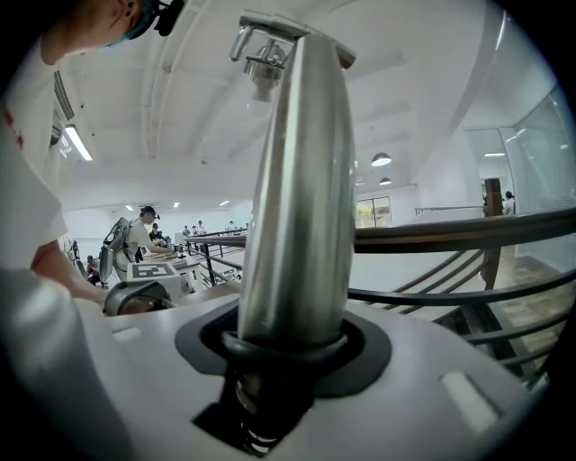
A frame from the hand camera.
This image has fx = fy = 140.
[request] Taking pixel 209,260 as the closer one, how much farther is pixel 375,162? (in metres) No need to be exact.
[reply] 1.3
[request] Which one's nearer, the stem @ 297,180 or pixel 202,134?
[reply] stem @ 297,180
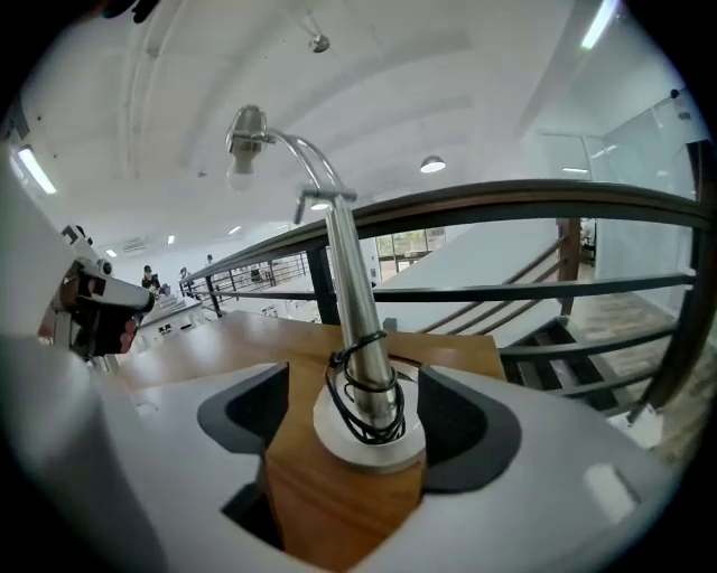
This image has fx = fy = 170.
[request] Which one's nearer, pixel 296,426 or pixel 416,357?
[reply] pixel 296,426
